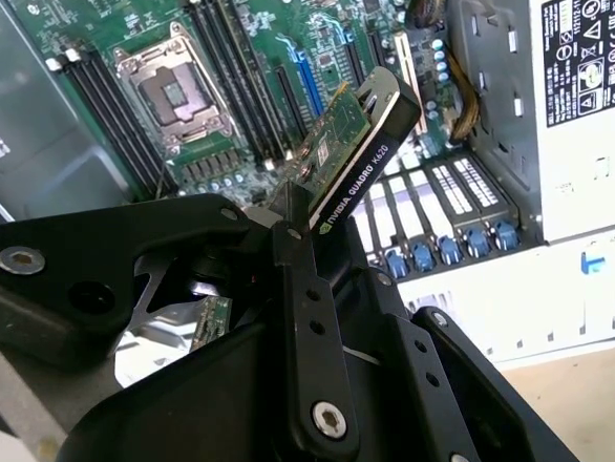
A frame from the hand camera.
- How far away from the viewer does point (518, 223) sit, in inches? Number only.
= 12.1
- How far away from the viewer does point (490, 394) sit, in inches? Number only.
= 3.6
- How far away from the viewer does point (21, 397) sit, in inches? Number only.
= 2.4
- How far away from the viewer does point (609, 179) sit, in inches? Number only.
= 9.8
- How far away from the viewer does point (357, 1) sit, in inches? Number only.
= 12.8
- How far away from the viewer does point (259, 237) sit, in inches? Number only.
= 4.5
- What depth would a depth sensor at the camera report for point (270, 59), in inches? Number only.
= 13.7
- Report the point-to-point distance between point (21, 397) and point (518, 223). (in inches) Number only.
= 12.5
